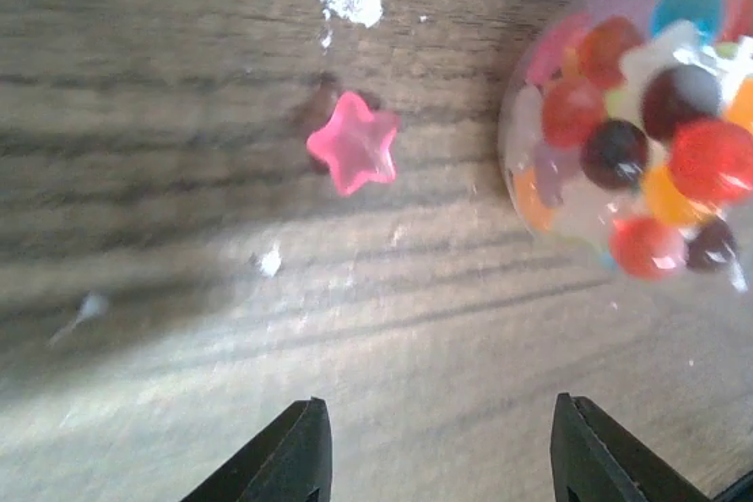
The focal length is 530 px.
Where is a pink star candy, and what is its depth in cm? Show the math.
Pixel: (354, 143)
Edges: (327, 122), (396, 175)
Span in pixels = √((396 - 327)² + (175 - 122)²) = 87 px
Actual span ≈ 1.9 cm
Depth = focal length × actual span / span in pixels = 530 × 1.9 / 87 = 11.6 cm
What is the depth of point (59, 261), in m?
0.092
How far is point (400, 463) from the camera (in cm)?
15.9
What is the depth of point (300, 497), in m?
0.075
